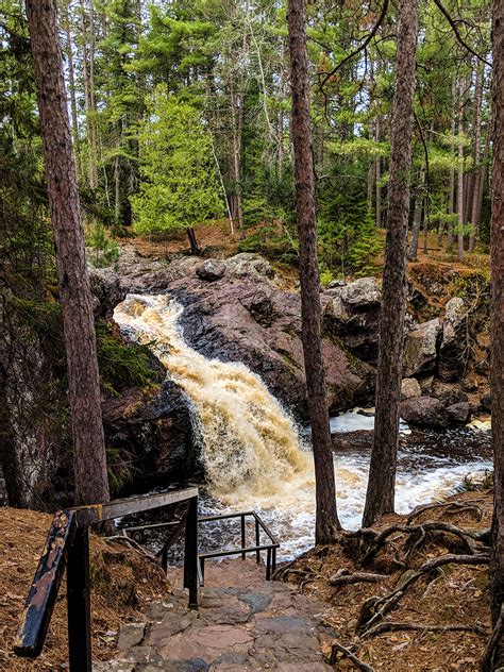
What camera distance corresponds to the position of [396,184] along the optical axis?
693cm

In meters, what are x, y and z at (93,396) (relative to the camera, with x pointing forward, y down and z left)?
(5.68, 0.69, 1.81)

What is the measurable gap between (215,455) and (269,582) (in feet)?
20.5

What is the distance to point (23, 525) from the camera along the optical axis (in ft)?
15.4

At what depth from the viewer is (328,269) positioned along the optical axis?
23.9 metres

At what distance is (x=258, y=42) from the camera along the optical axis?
22391mm

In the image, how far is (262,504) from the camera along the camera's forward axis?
37.3 feet

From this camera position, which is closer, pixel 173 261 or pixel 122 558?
pixel 122 558

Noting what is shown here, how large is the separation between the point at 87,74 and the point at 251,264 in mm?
19898

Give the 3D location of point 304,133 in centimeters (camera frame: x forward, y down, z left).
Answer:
(696, -283, -74)

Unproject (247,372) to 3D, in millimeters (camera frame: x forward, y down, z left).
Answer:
(15203, 1120, 146)

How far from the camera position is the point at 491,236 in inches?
110

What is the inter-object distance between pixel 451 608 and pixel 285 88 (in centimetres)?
2616

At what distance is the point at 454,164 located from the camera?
19.7m

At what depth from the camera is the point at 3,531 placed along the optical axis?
434cm

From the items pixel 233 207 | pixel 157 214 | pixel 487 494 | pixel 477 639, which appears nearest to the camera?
pixel 477 639

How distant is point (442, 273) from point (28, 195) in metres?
19.5

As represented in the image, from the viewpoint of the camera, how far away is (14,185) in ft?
20.9

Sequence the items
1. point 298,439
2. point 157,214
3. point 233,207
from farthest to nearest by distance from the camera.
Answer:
1. point 233,207
2. point 157,214
3. point 298,439

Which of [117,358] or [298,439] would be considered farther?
[298,439]

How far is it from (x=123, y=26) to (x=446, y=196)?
2202cm

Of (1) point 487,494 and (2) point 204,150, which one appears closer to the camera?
(1) point 487,494

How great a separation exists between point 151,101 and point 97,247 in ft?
41.2
